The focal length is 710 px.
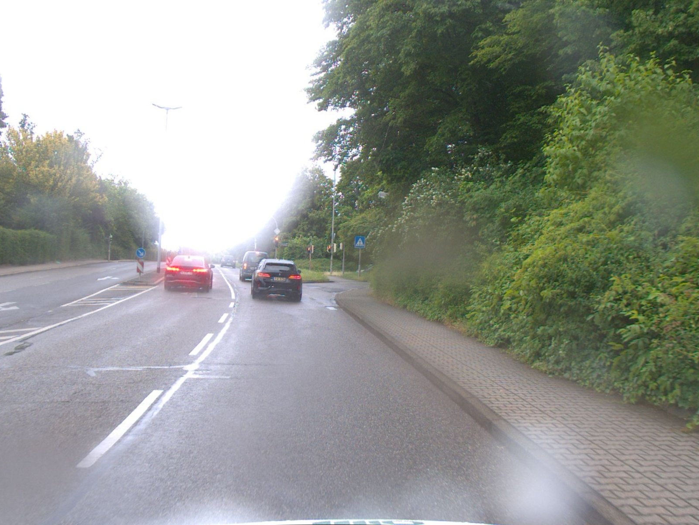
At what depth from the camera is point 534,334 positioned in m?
10.4

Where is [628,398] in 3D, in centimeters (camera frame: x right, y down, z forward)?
(294, 136, 751)

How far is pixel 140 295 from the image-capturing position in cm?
2616

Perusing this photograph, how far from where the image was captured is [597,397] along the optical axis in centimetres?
781

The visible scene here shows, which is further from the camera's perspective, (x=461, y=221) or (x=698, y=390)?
(x=461, y=221)

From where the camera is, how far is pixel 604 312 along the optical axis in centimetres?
821

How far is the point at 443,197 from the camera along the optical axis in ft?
68.7

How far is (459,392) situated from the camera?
25.9 ft

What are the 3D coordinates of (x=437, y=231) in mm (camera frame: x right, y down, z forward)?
(2610, -883, 20923)

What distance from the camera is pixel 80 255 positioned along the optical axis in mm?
66473

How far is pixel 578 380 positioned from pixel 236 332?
312 inches

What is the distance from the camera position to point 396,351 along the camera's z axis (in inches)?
484

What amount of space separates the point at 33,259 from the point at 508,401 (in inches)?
1856

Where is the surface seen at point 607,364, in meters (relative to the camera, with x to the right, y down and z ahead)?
(3.04, 1.15, 8.40)

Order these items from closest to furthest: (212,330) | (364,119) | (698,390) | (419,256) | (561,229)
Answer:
(698,390) < (561,229) < (212,330) < (419,256) < (364,119)

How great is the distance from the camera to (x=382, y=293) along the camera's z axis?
29.0m

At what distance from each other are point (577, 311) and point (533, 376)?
991mm

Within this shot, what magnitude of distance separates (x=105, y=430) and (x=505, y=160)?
1816 centimetres

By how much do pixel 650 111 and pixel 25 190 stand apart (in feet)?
190

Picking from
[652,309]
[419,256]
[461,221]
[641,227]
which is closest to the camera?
[652,309]

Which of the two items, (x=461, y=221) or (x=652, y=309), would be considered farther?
(x=461, y=221)

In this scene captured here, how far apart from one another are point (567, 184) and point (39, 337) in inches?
381
